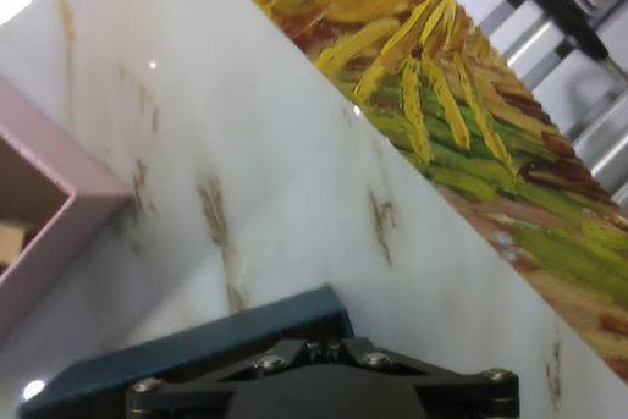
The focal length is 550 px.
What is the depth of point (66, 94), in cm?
31.2
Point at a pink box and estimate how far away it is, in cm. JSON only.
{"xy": [92, 193], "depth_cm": 25.7}
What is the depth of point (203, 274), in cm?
31.6
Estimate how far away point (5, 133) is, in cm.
24.1
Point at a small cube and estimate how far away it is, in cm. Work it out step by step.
Pixel: (10, 235)
Endpoints: (4, 265), (13, 221)
Size in the image = √((13 − 4)² + (265 − 221)²) = 45 px
Actual size ≈ 2.3 cm
Depth = focal length × actual size / size in the image = 550 × 2.3 / 45 = 28.1 cm
